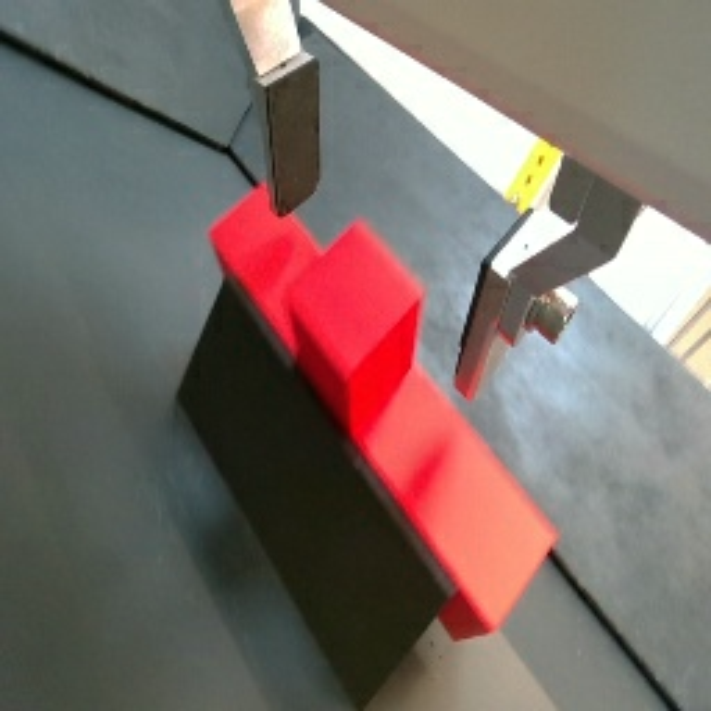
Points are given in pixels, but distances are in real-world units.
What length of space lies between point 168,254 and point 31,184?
71 millimetres

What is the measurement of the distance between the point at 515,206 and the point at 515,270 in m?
0.439

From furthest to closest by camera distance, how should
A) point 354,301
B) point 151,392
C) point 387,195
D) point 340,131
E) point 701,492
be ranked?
point 340,131 → point 387,195 → point 701,492 → point 151,392 → point 354,301

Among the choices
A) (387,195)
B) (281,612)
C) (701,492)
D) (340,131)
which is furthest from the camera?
(340,131)

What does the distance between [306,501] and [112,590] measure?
0.062 metres

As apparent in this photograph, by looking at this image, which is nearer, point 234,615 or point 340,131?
point 234,615

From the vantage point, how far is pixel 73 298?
0.187 metres

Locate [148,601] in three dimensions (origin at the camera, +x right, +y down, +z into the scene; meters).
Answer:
(-0.058, 0.053, 0.125)

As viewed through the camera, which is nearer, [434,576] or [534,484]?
[434,576]

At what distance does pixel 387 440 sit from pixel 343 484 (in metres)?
0.019

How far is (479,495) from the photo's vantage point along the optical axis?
5.52 inches

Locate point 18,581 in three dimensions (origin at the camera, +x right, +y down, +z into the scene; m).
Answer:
(-0.083, 0.042, 0.109)

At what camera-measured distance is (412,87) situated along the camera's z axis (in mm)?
583

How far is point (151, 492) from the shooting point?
15.0 cm

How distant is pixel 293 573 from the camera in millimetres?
157

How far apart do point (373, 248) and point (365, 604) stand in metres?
0.086

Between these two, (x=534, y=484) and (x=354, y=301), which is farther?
(x=534, y=484)

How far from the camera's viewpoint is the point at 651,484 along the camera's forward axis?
344mm

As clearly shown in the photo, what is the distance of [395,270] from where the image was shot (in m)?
0.132

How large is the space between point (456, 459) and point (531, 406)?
0.255m

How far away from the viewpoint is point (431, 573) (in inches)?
5.12

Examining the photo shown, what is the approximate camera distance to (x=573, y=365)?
38.6cm

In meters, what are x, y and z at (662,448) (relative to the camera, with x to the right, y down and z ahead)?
(0.261, 0.056, 0.356)
